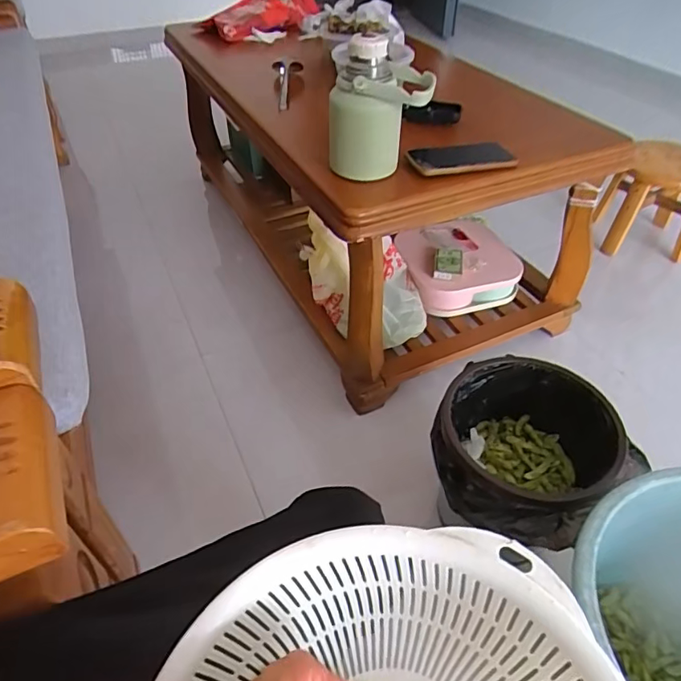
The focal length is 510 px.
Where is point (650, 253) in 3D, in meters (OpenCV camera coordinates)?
(0.828, -0.232, 1.362)

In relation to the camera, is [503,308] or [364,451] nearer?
[364,451]

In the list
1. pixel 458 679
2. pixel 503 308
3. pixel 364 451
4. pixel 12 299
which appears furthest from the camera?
pixel 503 308

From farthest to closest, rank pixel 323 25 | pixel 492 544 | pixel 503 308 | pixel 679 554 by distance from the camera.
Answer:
1. pixel 323 25
2. pixel 503 308
3. pixel 679 554
4. pixel 492 544

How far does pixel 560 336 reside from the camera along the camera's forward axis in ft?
3.652

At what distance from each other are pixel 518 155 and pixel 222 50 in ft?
3.219

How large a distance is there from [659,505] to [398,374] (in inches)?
19.00

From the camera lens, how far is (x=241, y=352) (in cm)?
116.0

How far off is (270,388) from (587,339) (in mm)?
710

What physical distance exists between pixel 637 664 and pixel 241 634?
56.8 centimetres

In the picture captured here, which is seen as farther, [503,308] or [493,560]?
[503,308]

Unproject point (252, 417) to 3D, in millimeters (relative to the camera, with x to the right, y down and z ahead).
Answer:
(-185, 162, 1075)

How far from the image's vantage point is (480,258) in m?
1.083

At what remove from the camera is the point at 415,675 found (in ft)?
1.137

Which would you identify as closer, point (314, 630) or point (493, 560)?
point (493, 560)

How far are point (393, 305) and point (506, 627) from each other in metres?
0.737

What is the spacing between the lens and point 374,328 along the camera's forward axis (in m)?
0.880

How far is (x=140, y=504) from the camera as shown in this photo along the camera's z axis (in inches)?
34.83

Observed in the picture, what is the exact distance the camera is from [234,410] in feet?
3.567

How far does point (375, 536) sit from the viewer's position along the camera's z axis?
324 mm

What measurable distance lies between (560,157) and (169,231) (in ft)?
4.706

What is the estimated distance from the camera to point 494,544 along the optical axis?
30.7 centimetres

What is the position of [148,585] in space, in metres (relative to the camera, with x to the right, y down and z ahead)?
(-0.129, 0.164, 0.343)
